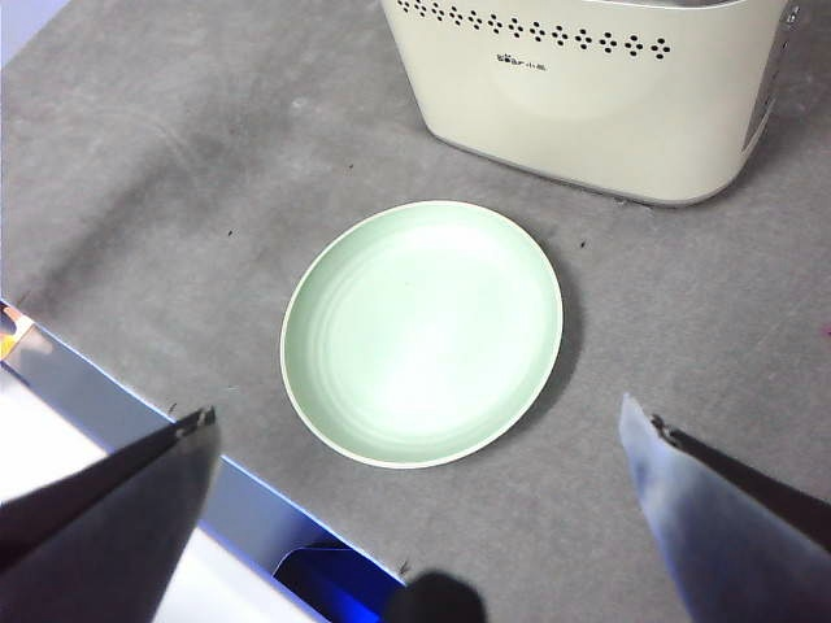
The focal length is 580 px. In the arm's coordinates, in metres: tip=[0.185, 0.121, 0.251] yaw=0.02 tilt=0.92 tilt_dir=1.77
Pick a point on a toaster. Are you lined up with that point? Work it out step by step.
Toaster: pixel (639, 100)
Where the gripper would land if lowered straight down: (515, 561)
Offset right in the picture ≈ 0.094 m
Offset up in the picture ≈ 0.221 m
Picture right, in the arm's axes = (cos(yaw), sin(yaw)) = (cos(0.02), sin(0.02)) = (1.000, 0.020)
Picture up, in the arm's axes = (-sin(yaw), cos(yaw)) = (-0.020, 1.000)
Move = offset right * picture right + offset up * picture up = 0.094 * (1.000, 0.020) + 0.221 * (-0.020, 1.000) = (0.090, 0.223) m
Goal = tip + move = (0.185, 0.121) + (0.090, 0.223) = (0.275, 0.344) m
Length of the move = sqrt(0.090^2 + 0.223^2) = 0.240 m
Lined up (within 0.02 m)? 0.240 >= 0.02, so no
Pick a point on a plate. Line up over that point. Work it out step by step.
Plate: pixel (420, 338)
Where the gripper would land if lowered straight down: (515, 561)
Offset right in the picture ≈ -0.056 m
Offset up in the picture ≈ 0.144 m
Picture right, in the arm's axes = (cos(yaw), sin(yaw)) = (cos(0.02), sin(0.02)) = (1.000, 0.020)
Picture up, in the arm's axes = (-sin(yaw), cos(yaw)) = (-0.020, 1.000)
Move = offset right * picture right + offset up * picture up = -0.056 * (1.000, 0.020) + 0.144 * (-0.020, 1.000) = (-0.059, 0.143) m
Goal = tip + move = (0.185, 0.121) + (-0.059, 0.143) = (0.126, 0.264) m
Length of the move = sqrt((-0.059)^2 + 0.143^2) = 0.155 m
Already lined up (within 0.02 m)? 0.155 >= 0.02, so no
